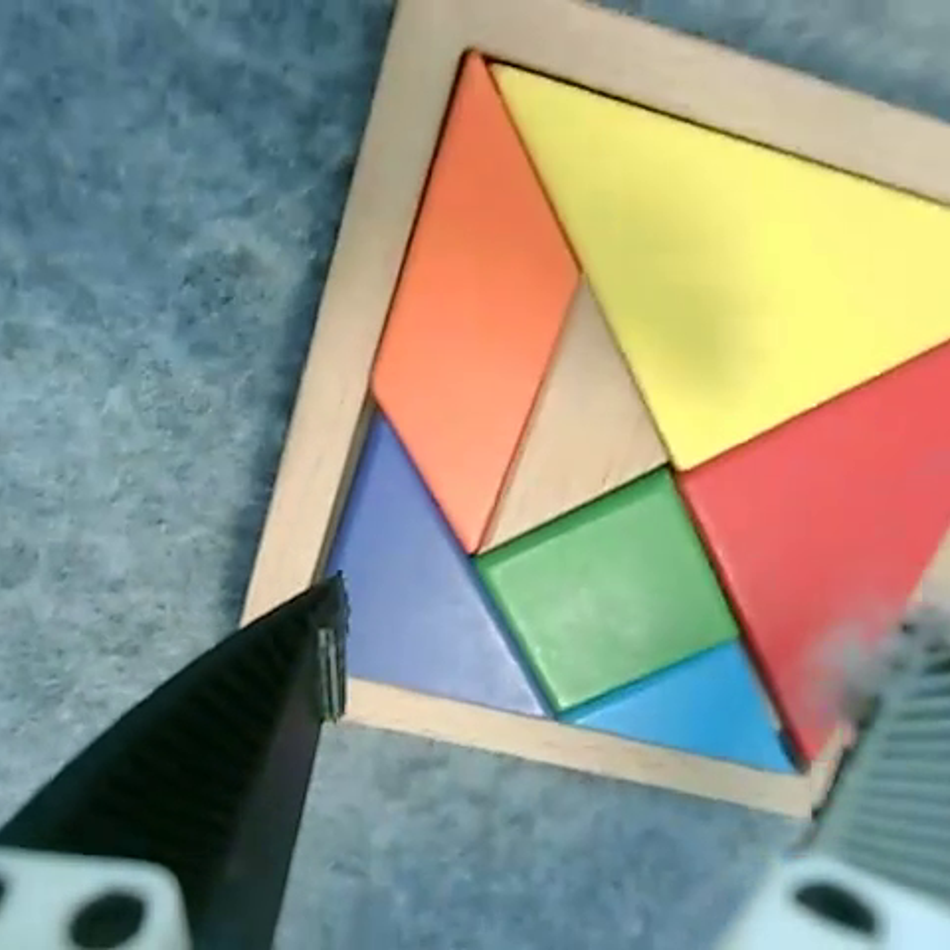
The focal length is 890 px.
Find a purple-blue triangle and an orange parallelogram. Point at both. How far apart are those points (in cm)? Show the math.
Purple-blue triangle: pixel (416, 604), depth: about 15.5 cm
Orange parallelogram: pixel (477, 335), depth: about 13.8 cm
Offset across the image: about 4.5 cm
Depth offset = 15.5 - 13.8 = 1.7 cm
Straight-line distance = sqrt(offset across the image^2 + depth offset^2) = sqrt(4.5^2 + 1.7^2) = 4.8 cm
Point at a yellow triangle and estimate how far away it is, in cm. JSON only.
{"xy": [727, 258], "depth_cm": 13.4}
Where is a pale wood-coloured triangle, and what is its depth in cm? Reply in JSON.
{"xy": [588, 426], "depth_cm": 14.3}
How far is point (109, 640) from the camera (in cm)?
16.5
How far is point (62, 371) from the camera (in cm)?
14.7
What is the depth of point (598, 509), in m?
0.149
